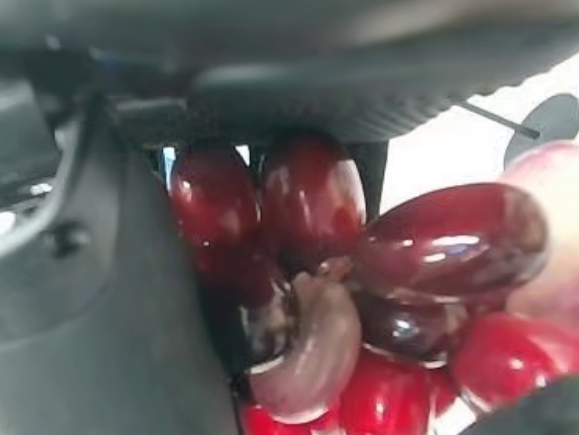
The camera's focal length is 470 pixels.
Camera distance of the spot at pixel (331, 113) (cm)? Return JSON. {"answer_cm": 7}
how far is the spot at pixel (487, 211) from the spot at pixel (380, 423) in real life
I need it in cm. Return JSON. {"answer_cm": 5}
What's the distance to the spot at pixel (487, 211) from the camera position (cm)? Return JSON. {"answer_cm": 8}
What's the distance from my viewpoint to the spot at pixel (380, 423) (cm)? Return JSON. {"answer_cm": 10}
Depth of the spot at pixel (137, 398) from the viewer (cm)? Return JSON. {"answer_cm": 6}
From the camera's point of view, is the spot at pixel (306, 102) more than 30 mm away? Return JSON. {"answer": true}
